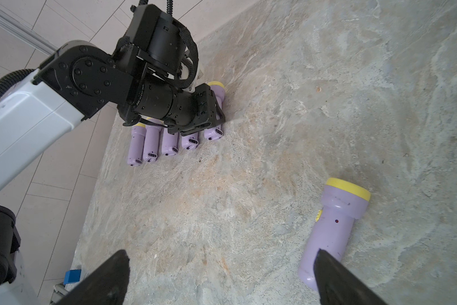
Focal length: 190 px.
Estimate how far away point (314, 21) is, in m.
0.365
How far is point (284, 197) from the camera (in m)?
0.294
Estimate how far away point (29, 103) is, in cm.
19.3
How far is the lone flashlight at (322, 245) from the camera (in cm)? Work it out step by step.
True size ≈ 12.2 cm
Edge pixels: (305, 284), (352, 183)
Size in the image = √((352 − 305)² + (284 − 183)²) = 111 px
Distance = focal length × true size / size in the image = 190 × 12.2 / 111 = 20.9 cm
